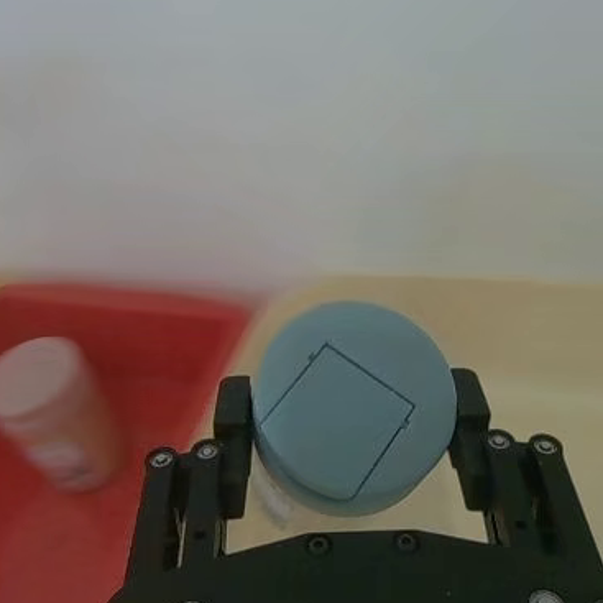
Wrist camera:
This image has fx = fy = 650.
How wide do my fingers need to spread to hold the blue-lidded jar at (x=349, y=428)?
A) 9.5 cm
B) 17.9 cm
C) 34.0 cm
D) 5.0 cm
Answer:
D) 5.0 cm
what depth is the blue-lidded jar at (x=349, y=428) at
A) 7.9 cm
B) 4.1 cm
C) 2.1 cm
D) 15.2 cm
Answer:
D) 15.2 cm
